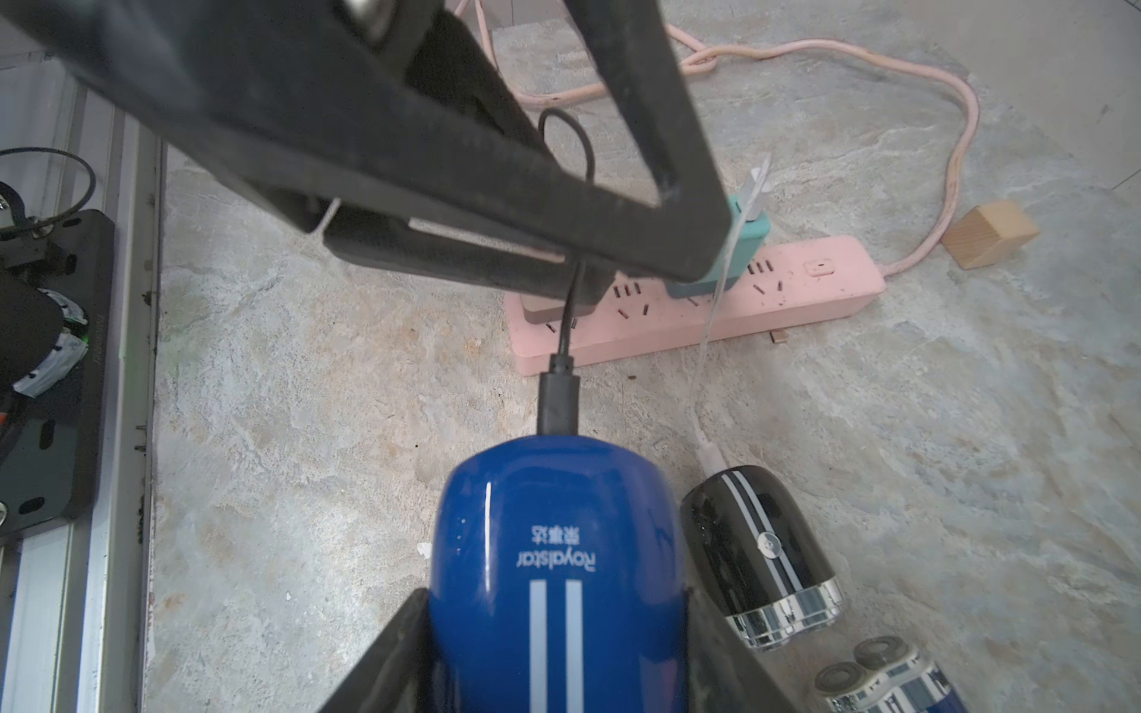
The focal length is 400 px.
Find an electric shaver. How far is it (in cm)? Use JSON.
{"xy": [555, 587], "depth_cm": 7.4}
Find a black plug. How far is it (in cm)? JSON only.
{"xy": [560, 401], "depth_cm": 9.6}
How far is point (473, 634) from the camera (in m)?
0.074
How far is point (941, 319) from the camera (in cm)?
26.8
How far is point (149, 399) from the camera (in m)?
0.232
